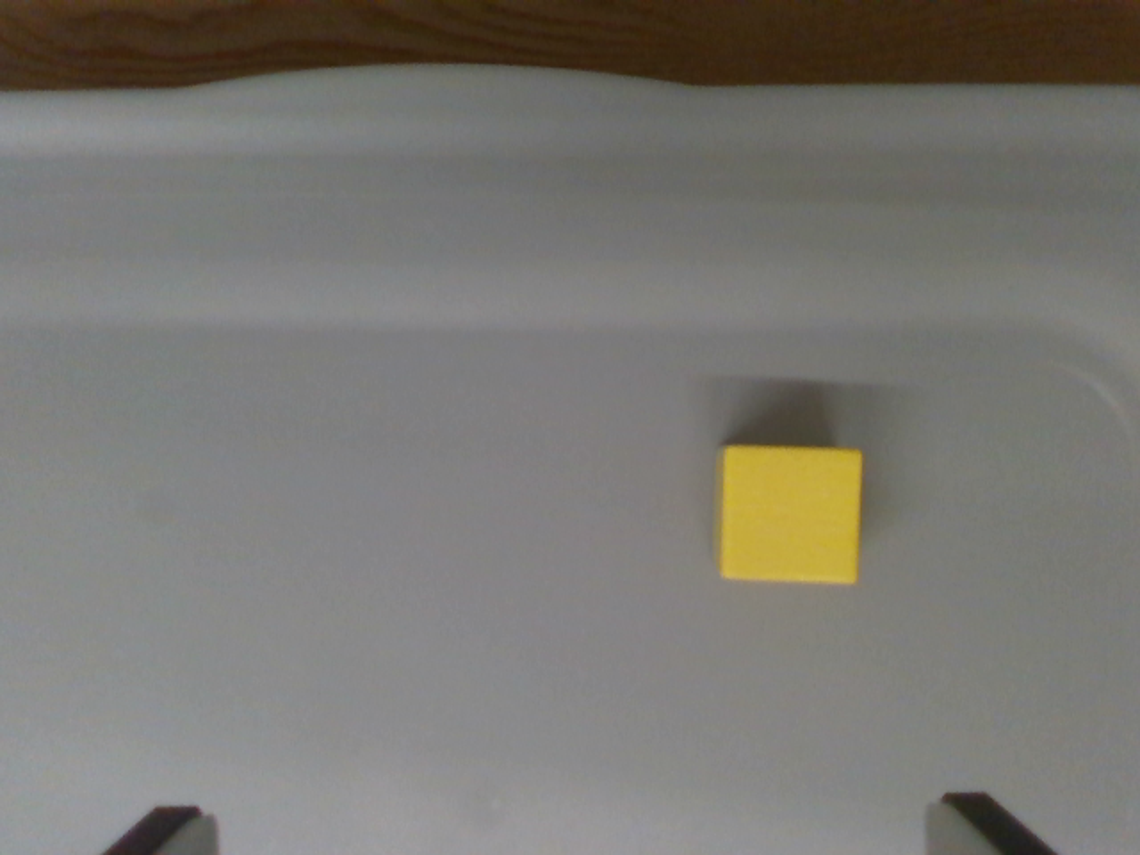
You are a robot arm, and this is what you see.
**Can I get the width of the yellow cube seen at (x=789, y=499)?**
About 1.7 inches

